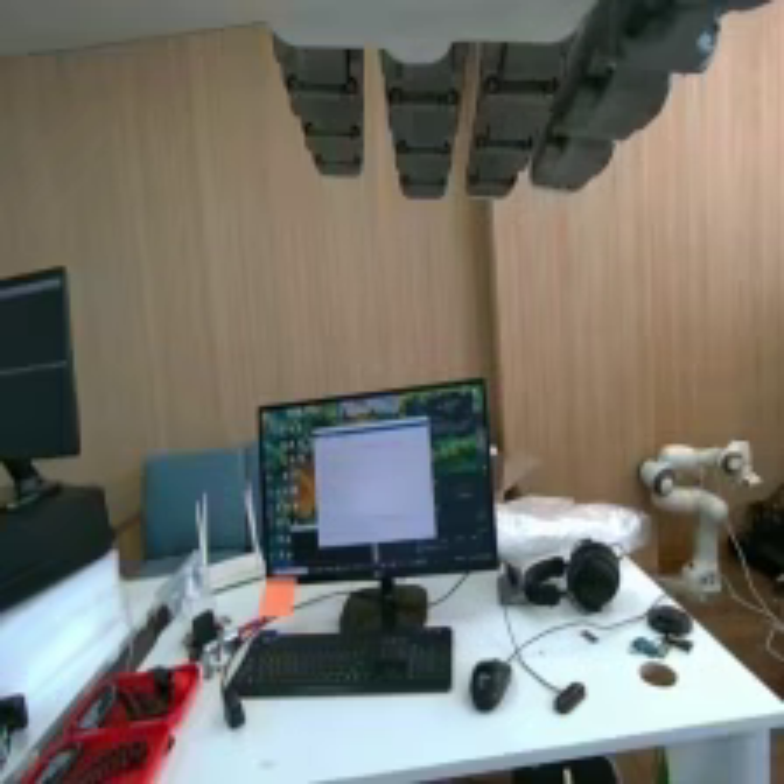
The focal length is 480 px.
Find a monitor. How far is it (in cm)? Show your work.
Pixel: (379, 484)
Opposite edges: (262, 497), (489, 482)
Size in the image = √((489 − 262)² + (497 − 482)²) = 227 px
True size ≈ 53.5 cm
Depth = focal length × true size / size in the image = 480 × 53.5 / 227 = 113.1 cm
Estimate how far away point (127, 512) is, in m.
2.894
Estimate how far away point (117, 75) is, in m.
2.769
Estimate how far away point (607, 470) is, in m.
2.683
